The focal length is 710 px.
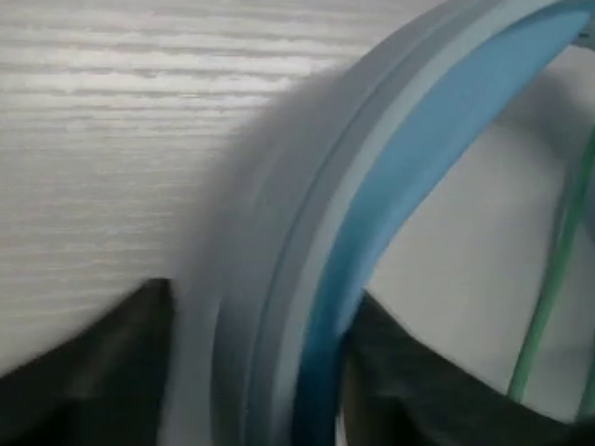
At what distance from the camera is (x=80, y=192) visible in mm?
151

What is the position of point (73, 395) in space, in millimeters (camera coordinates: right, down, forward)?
(-27, 21, 85)

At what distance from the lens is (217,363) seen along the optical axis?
0.462ft

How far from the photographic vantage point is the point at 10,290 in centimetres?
14.4

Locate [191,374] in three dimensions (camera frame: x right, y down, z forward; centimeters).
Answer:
(-2.4, 3.4, 16.0)

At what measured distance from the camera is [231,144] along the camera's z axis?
16.6 cm

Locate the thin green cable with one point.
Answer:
(559,259)

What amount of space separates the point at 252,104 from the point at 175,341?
5.8 cm

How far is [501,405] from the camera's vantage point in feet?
0.270

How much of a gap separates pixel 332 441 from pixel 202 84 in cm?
8.6

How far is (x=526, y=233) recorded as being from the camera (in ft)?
0.660

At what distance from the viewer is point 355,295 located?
0.119m

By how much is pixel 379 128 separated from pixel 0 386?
2.69 inches

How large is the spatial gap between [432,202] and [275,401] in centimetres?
9.2

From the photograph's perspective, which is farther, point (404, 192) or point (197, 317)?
point (197, 317)

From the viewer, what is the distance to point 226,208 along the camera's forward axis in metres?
0.164

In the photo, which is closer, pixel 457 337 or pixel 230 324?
pixel 230 324

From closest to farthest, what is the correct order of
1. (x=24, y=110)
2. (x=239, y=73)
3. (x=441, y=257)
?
1. (x=24, y=110)
2. (x=239, y=73)
3. (x=441, y=257)
